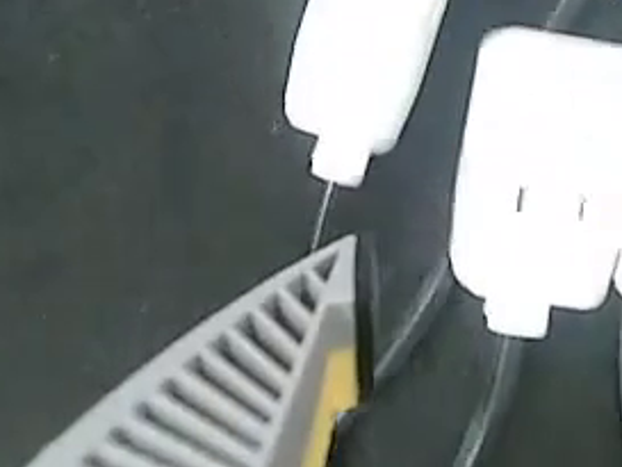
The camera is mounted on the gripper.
does pixel x=269, y=85 exceed 400 millimetres in distance from the camera
no
does pixel x=235, y=76 exceed 390 millimetres in distance from the camera
no
does pixel x=518, y=290 exceed 100 millimetres in distance from the camera
yes
does pixel x=500, y=433 exceed 270 millimetres in distance from the camera
no
does pixel x=19, y=44 exceed 440 millimetres in distance from the camera
no
does pixel x=254, y=156 exceed 300 millimetres in distance from the camera
no
